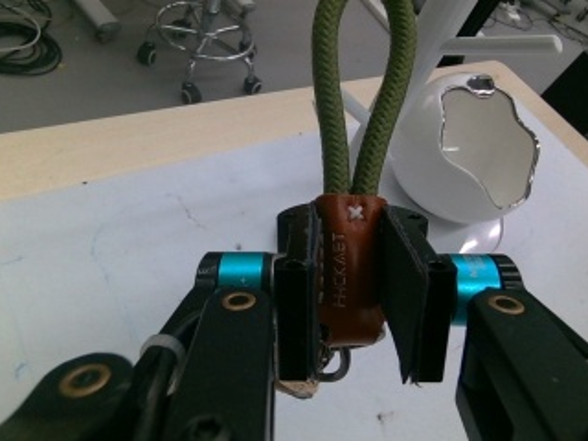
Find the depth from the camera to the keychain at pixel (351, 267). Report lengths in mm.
The keychain at pixel (351, 267) sits about 91 mm away.

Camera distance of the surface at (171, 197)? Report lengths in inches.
Roughly 12.4 in.

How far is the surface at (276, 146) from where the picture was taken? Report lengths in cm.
Depth: 38.0 cm.

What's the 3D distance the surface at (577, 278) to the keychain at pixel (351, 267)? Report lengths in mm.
It's about 424 mm.

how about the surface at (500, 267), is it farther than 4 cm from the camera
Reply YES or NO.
YES

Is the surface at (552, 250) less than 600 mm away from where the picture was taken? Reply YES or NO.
YES

